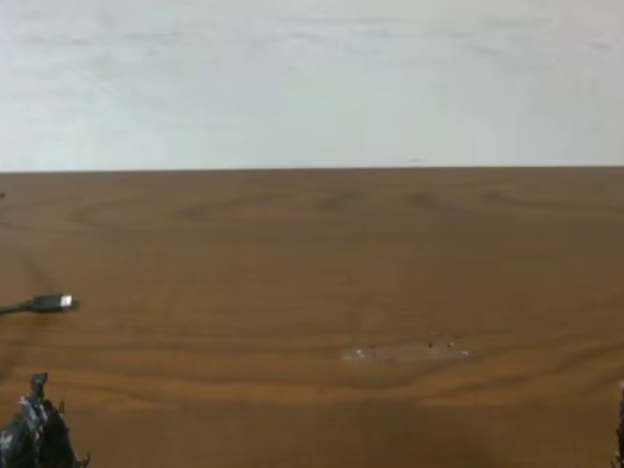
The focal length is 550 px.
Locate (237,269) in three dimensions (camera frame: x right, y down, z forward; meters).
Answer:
(-0.059, 0.029, 0.446)

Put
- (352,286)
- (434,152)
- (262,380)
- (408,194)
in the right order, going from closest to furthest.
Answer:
(262,380), (352,286), (408,194), (434,152)

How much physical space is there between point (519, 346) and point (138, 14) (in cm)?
45.1

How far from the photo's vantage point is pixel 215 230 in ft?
1.651

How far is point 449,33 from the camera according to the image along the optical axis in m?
0.538

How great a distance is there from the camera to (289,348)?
361 millimetres

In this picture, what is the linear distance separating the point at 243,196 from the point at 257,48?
0.145 m

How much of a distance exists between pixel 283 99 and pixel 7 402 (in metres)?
0.375

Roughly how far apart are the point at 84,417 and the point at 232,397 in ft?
0.275

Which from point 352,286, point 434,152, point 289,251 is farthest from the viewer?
point 434,152

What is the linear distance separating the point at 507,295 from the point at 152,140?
0.401 metres

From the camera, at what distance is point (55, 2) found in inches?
21.05

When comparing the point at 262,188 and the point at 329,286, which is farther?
the point at 262,188

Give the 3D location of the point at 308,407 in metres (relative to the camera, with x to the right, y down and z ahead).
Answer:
(-0.002, 0.100, 0.316)

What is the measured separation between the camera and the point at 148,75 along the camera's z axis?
0.567 m

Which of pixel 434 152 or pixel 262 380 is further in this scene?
pixel 434 152

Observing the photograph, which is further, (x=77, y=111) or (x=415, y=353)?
(x=77, y=111)

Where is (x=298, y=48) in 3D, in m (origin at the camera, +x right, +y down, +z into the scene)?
(-0.013, -0.182, 0.549)

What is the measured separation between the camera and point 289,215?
1.713 feet

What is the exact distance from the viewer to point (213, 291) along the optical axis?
0.420 meters

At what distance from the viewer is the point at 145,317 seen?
396 millimetres

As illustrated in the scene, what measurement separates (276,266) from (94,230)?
18.2cm

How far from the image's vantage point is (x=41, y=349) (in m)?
0.369
